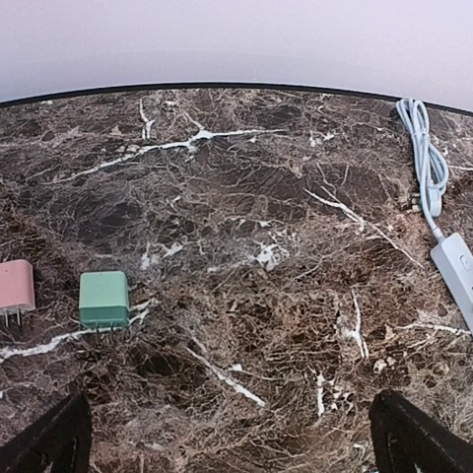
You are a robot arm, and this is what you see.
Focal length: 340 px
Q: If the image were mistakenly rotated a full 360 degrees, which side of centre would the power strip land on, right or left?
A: Right.
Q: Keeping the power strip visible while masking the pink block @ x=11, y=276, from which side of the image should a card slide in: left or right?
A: Left.
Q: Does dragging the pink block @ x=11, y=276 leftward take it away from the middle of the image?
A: Yes.
